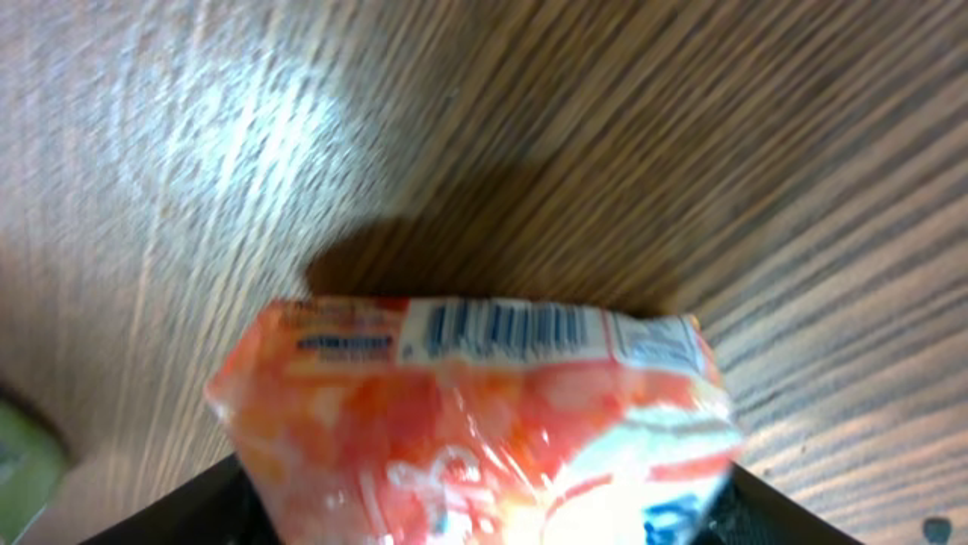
Input: What tool-frame translation puts the tip on the barcode at 481,327 (centimetres)?
Output: Right by 0.1 centimetres / up by 3.2 centimetres / back by 0.7 centimetres.
